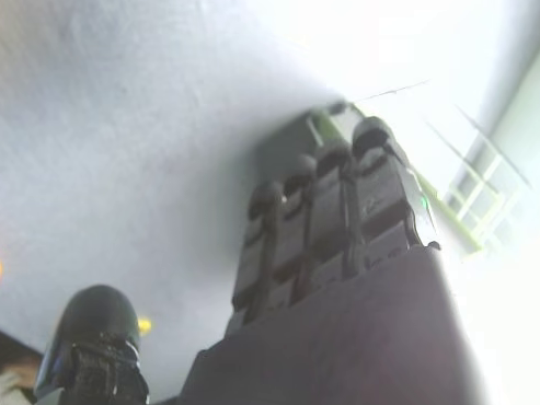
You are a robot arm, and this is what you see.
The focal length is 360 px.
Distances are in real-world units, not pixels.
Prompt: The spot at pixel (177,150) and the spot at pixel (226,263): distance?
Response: 5.2 inches

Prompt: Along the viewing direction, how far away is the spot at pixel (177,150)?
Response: 9.8 inches

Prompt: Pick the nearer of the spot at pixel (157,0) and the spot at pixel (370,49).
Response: the spot at pixel (157,0)

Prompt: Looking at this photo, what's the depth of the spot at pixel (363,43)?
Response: 9.3 inches

